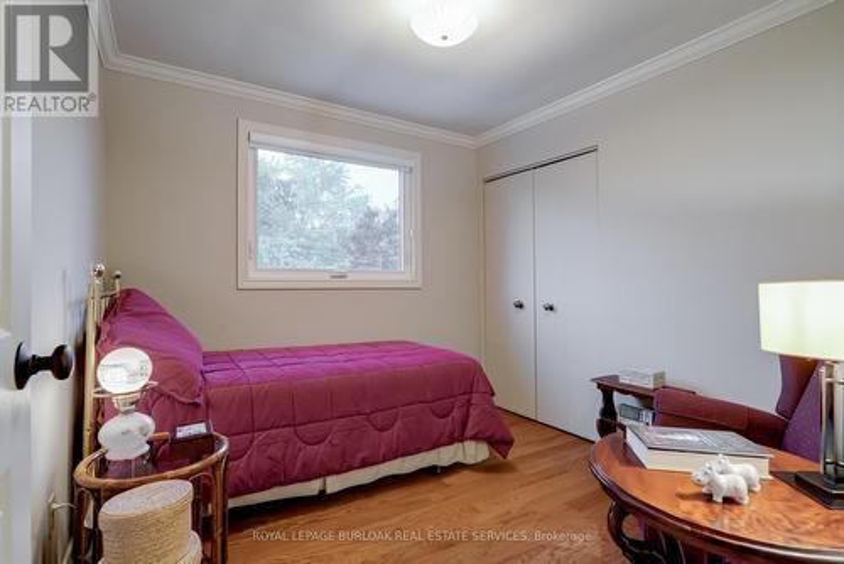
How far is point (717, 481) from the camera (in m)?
0.979
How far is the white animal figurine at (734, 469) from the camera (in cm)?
103.0
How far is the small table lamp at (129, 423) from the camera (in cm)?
139.7
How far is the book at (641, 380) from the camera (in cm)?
248.9
